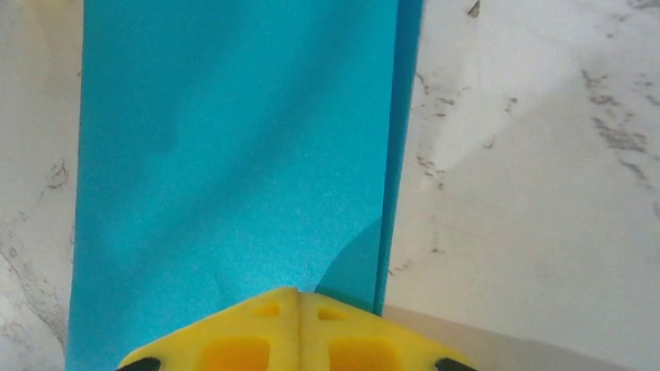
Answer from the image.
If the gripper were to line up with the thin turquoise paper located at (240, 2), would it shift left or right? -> left
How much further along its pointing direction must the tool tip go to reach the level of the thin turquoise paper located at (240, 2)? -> 1.9 centimeters
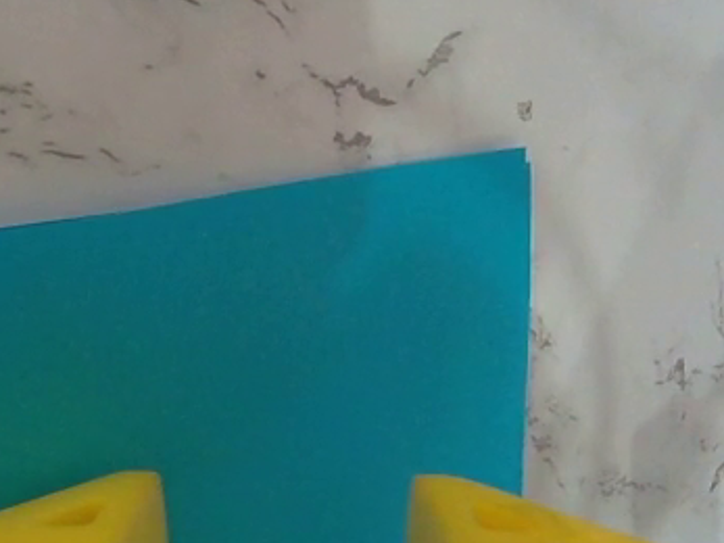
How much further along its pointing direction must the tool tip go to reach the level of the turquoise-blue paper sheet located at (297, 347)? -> 1.8 centimeters
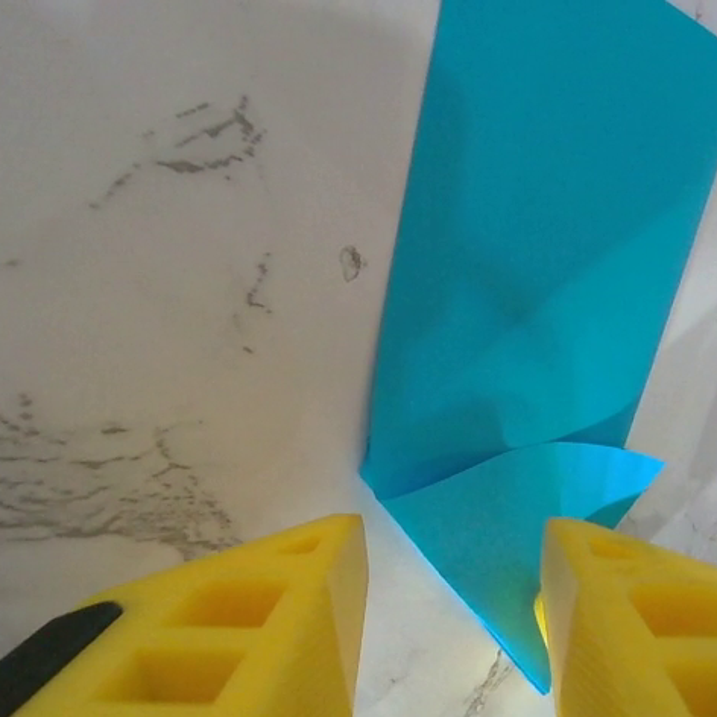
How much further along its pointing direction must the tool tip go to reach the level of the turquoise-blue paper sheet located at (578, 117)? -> 5.7 centimeters
